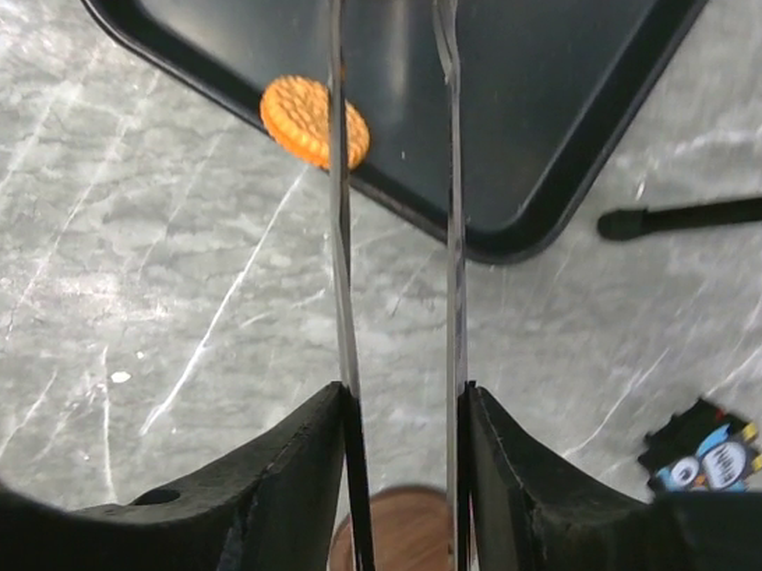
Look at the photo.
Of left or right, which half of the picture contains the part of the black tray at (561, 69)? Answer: Right.
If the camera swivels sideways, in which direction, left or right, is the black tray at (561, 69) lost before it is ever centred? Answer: Left.
